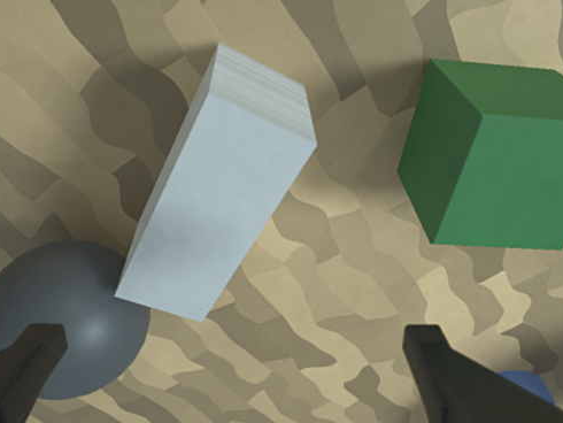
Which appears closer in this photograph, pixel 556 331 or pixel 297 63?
pixel 297 63

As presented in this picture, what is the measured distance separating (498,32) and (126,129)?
0.464 ft

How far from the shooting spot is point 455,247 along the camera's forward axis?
0.22 metres

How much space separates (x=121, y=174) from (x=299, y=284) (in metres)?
0.10

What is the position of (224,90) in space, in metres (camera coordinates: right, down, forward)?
(-0.016, -0.035, 0.131)

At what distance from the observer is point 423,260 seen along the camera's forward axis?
0.23 meters

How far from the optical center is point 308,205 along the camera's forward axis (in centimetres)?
20.4

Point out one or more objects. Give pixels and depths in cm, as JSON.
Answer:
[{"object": "cube", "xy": [493, 155], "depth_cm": 13.6}, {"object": "ball", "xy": [74, 301], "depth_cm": 16.6}, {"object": "block", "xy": [217, 185], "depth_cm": 14.1}]

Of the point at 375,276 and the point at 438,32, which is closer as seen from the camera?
the point at 438,32

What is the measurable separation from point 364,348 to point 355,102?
15.5 cm

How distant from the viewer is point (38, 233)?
0.21 metres

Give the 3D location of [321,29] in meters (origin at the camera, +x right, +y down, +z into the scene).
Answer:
(0.014, -0.063, 0.159)

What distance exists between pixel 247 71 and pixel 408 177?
0.07 meters

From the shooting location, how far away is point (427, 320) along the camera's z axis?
0.26 metres

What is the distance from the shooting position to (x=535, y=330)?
26.6cm

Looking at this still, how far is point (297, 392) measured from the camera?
293 mm

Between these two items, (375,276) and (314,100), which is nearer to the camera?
(314,100)

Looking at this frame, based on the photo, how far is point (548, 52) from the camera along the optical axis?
167 mm
